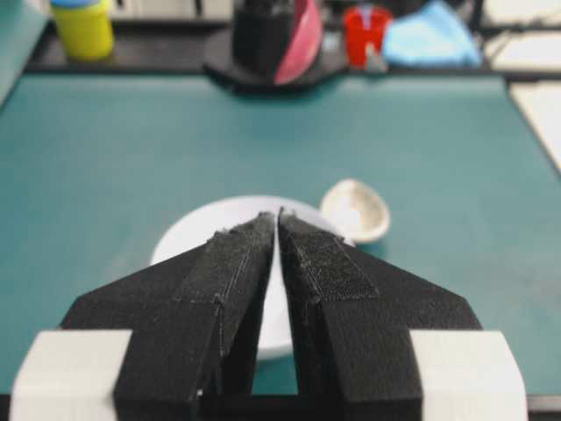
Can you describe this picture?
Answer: A black gripper with white pads reaches over a green table with a white round plate and a small beige round item, while a dark tray and colourful items sit blurred at the back.
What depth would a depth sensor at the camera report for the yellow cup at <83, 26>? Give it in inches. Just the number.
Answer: 15.7
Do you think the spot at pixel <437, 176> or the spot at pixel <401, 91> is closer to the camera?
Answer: spot at pixel <437, 176>
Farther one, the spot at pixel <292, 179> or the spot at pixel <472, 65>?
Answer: spot at pixel <472, 65>
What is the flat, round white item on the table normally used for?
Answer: It looks like a plate, which is normally used for holding or serving food.
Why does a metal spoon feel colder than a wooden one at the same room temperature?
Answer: Metal conducts heat away from your hand faster than wood does.
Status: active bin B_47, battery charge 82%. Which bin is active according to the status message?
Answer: The active bin is B_47.
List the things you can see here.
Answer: Gripper fingers, white plate, small beige round item, yellow cup-like item, red item, pink item, blue cloth, dark tray, green table
